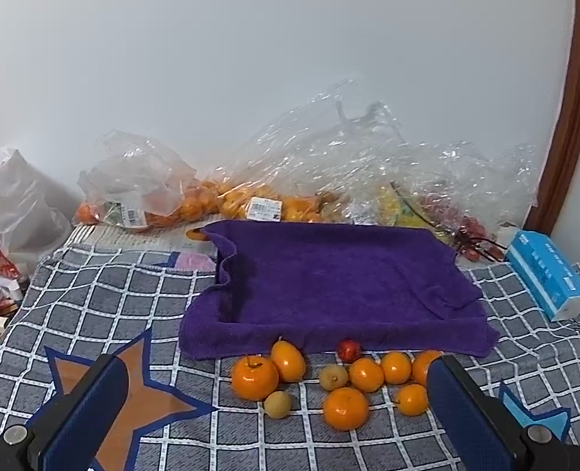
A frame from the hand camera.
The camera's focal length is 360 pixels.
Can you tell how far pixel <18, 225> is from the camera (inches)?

18.9 in

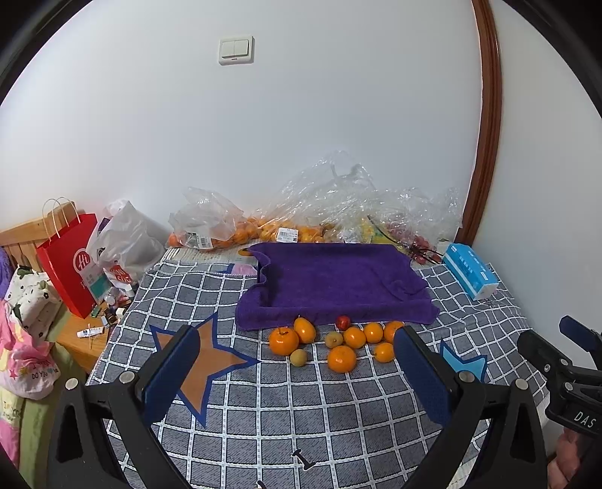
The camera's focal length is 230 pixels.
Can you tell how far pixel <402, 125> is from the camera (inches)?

20.4 in

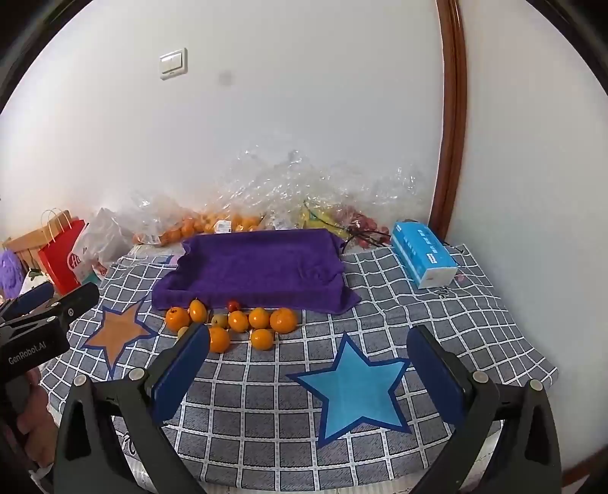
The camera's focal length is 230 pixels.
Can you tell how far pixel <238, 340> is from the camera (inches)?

13.3 in

